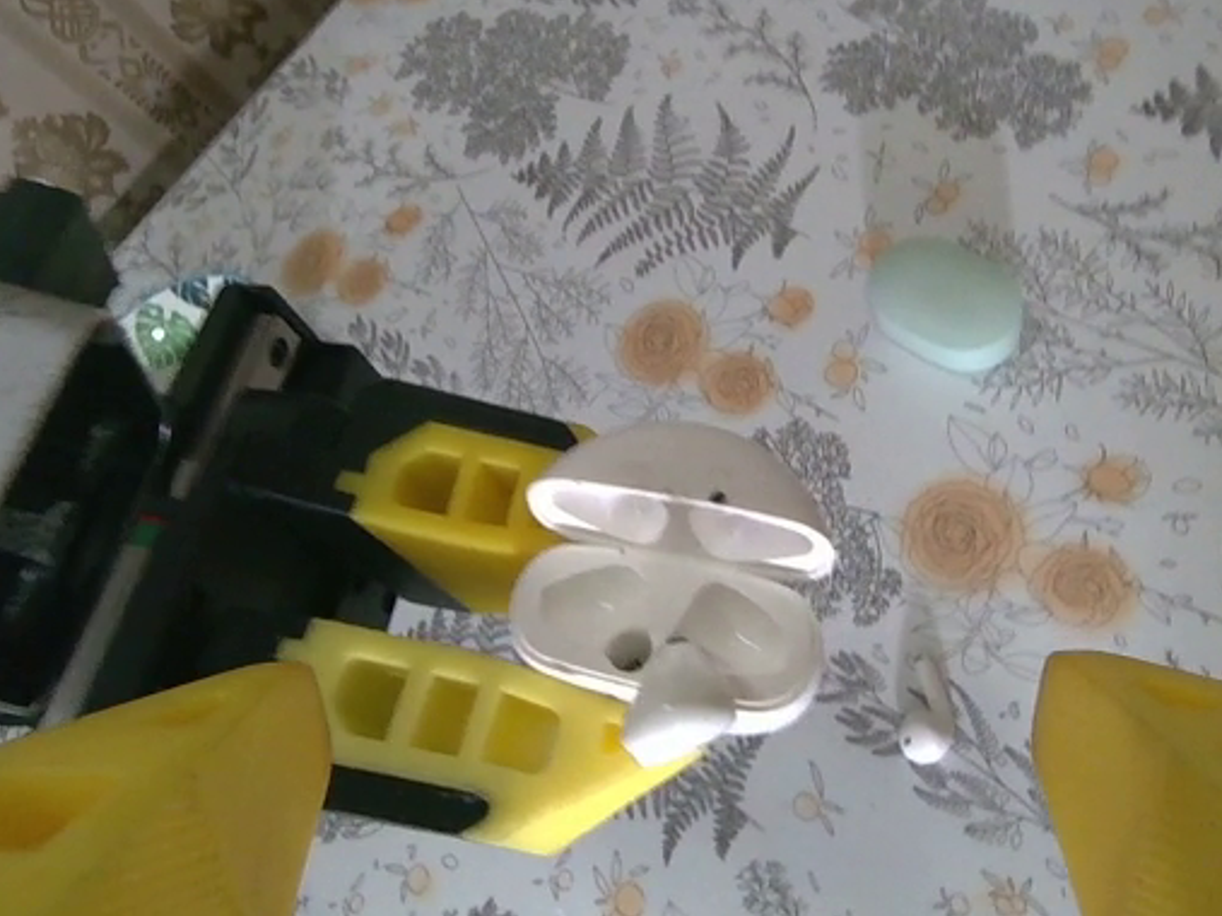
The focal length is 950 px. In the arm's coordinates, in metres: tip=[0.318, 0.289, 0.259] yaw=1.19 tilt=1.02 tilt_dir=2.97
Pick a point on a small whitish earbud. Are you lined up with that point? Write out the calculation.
Small whitish earbud: at (929, 731)
Going straight down, the gripper lands at: (932, 846)
Offset right in the image ≈ 0.004 m
Offset up in the image ≈ 0.032 m
Image right, in the arm's axes = (cos(yaw), sin(yaw)) = (cos(1.19), sin(1.19)) = (0.372, 0.928)
Image up, in the arm's axes = (-sin(yaw), cos(yaw)) = (-0.928, 0.372)
Move = offset right · image right + offset up · image up = 0.004 · (0.372, 0.928) + 0.032 · (-0.928, 0.372) = (-0.028, 0.016) m
Goal = tip + move = (0.318, 0.289) + (-0.028, 0.016) = (0.290, 0.305) m
Distance to move = √((-0.028)² + 0.016²) = 0.032 m
Lined up (within 0.02 m)? 0.032 ≥ 0.02, so no
